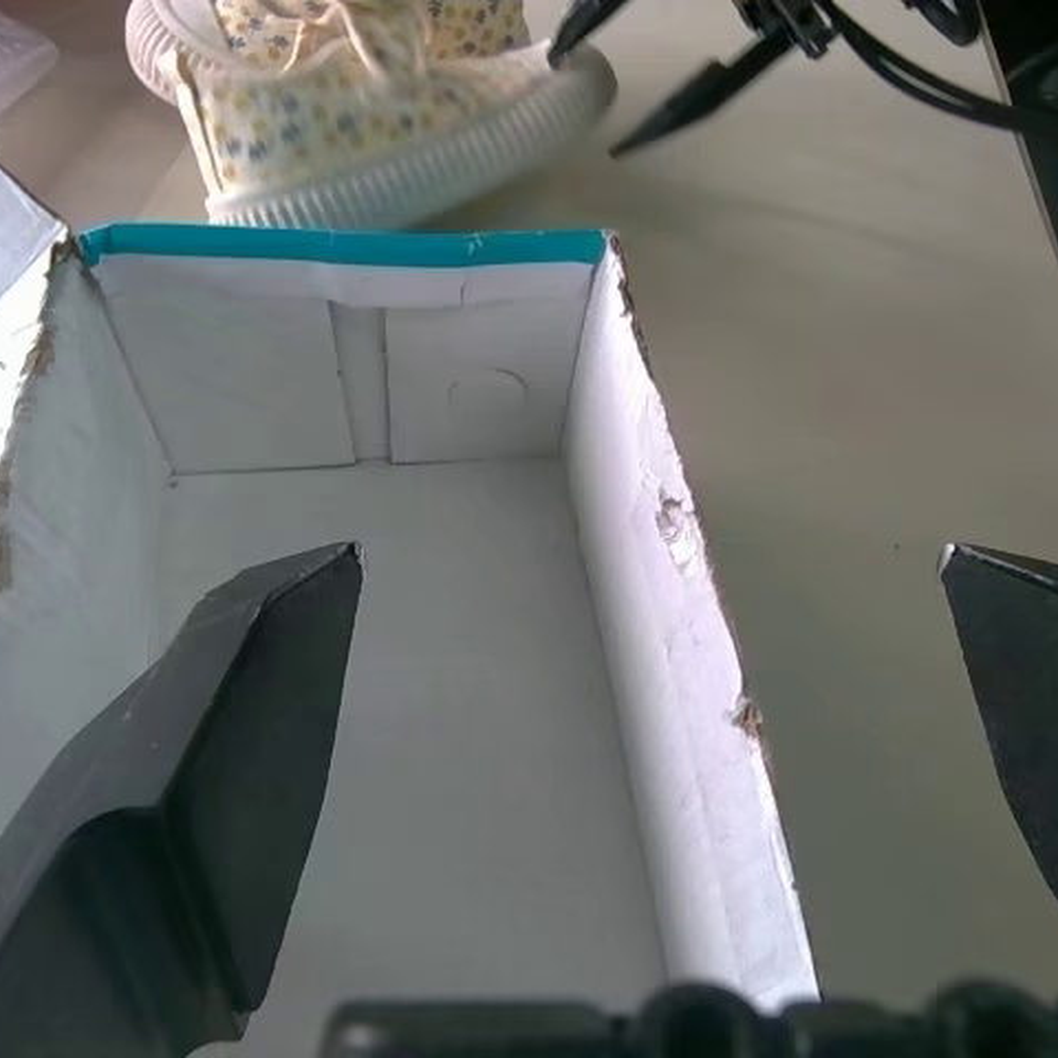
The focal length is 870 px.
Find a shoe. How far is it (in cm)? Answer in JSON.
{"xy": [371, 131], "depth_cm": 28.4}
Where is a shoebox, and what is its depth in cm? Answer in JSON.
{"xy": [523, 474], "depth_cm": 26.0}
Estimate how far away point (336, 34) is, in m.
0.285
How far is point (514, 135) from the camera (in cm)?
30.8
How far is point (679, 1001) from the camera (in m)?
0.052
